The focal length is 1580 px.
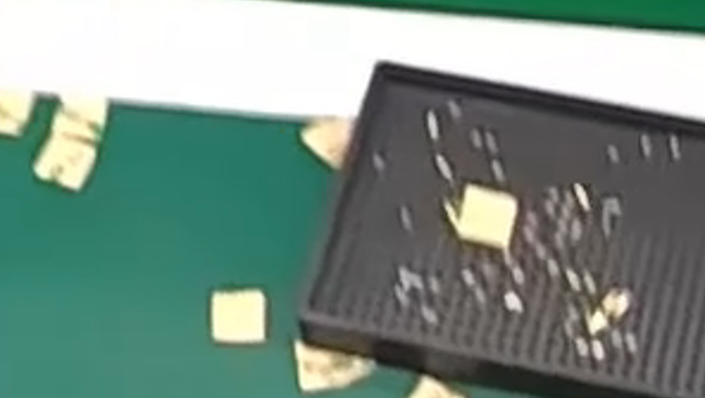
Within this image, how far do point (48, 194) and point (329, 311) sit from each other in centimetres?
10.8

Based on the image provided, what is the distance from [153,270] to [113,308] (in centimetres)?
1.7

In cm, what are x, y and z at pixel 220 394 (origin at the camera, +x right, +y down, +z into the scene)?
(-3.9, 5.8, 47.1)

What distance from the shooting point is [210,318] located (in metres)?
0.481

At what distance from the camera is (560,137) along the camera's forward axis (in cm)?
47.9

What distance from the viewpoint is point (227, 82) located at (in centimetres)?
52.4

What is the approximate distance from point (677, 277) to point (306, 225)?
115 mm

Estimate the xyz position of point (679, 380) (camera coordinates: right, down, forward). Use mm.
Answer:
(92, 51, 440)

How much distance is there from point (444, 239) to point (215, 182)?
0.266ft

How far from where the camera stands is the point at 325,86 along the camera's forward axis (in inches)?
20.41

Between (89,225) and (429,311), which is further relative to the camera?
(89,225)

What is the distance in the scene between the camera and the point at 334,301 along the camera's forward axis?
462mm

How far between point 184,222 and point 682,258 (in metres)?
0.154

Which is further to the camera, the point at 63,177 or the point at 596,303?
the point at 63,177

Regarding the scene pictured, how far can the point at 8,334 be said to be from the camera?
492 mm

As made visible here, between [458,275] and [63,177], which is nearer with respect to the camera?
[458,275]

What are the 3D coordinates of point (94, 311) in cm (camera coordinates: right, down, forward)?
(-7.9, 3.4, 49.1)

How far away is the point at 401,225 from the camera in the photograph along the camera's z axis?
471mm

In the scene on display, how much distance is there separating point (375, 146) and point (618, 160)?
0.241 ft

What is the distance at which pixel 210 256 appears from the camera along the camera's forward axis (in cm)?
49.1

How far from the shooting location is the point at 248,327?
478 mm
